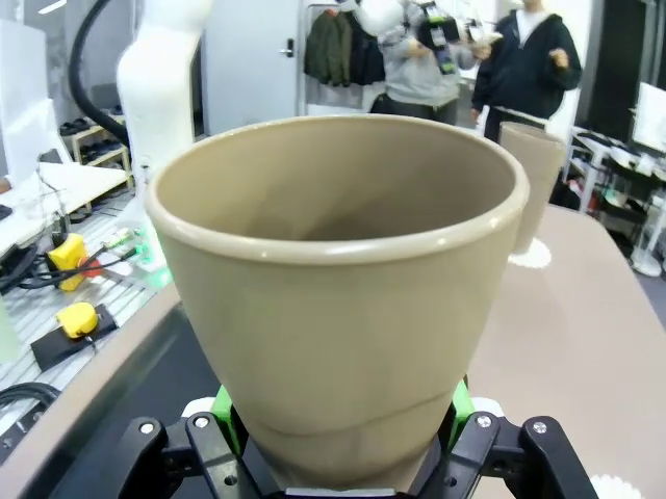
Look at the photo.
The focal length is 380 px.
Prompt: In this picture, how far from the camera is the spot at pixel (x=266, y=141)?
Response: 4.2 inches.

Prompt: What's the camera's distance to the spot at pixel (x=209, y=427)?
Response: Around 3.8 inches.

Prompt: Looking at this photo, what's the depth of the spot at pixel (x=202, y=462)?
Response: Somewhere near 3.3 inches.

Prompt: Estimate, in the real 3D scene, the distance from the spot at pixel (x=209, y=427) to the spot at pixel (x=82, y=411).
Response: Approximately 8.4 inches.

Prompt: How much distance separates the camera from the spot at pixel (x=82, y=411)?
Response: About 8.8 inches.

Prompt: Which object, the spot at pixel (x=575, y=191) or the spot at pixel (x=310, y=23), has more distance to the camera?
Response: That would be the spot at pixel (x=310, y=23).

